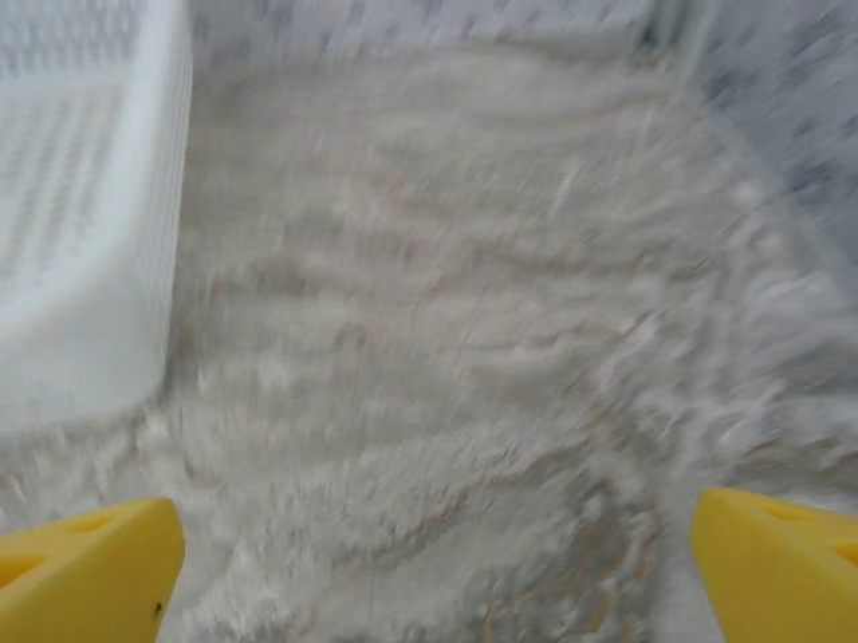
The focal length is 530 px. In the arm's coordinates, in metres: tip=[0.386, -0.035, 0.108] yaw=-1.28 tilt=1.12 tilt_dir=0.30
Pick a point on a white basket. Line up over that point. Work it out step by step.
White basket: at (94, 70)
Where the gripper would land: (441, 617)
Error right in the image ≈ -0.228 m
Error up in the image ≈ 0.326 m
Image right, in the arm's axes = (cos(yaw), sin(yaw)) = (cos(-1.28), sin(-1.28)) = (0.287, -0.958)
Image up, in the arm's axes = (-sin(yaw), cos(yaw)) = (0.958, 0.287)
Move = error right * image right + error up * image up = -0.228 * (0.287, -0.958) + 0.326 * (0.958, 0.287) = (0.247, 0.312) m
New position = tip + move = (0.386, -0.035) + (0.247, 0.312) = (0.633, 0.277) m
Length of the move = sqrt(0.247^2 + 0.312^2) = 0.398 m
Lined up before moving (within 0.02 m)? 0.398 >= 0.02, so no
